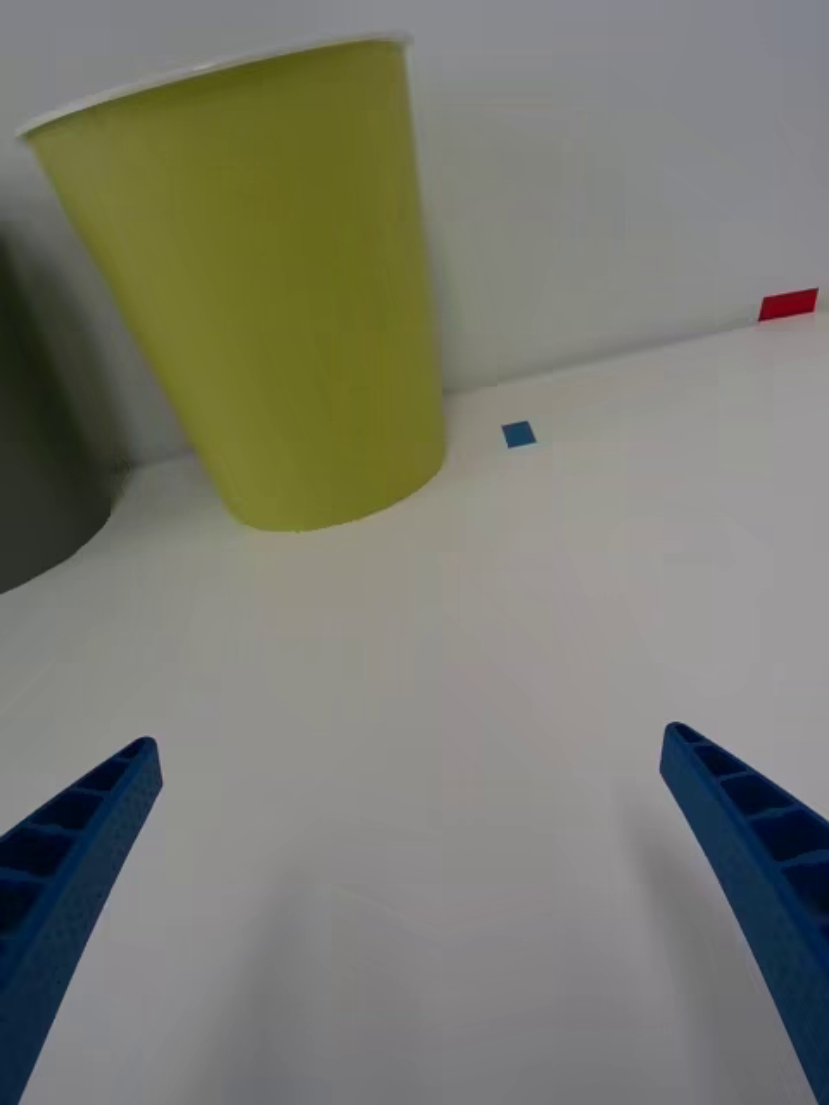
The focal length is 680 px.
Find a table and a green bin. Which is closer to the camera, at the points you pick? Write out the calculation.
Table: at (520, 656), depth ≈ 28.6 cm
Green bin: at (278, 296), depth ≈ 33.3 cm
Depths: 28.6 < 33.3
Answer: table
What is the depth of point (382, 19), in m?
0.420
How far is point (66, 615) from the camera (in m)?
0.395
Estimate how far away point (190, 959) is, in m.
0.207
